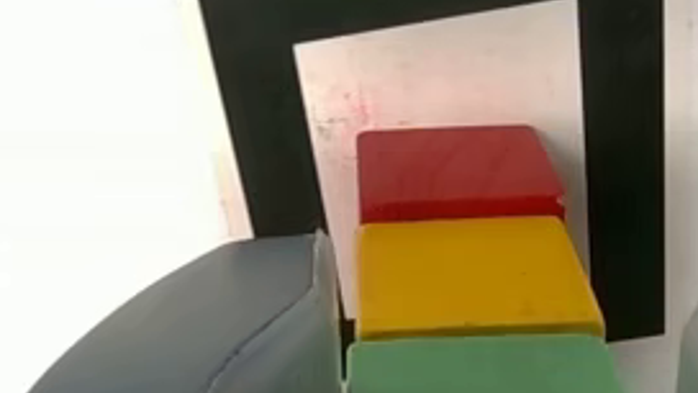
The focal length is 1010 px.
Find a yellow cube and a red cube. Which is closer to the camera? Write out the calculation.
Yellow cube: at (473, 281), depth ≈ 17.0 cm
Red cube: at (458, 173), depth ≈ 20.6 cm
Compare the depths: 17.0 < 20.6
Answer: yellow cube
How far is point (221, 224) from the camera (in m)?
0.240
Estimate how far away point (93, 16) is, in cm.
21.4
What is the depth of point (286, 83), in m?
0.222
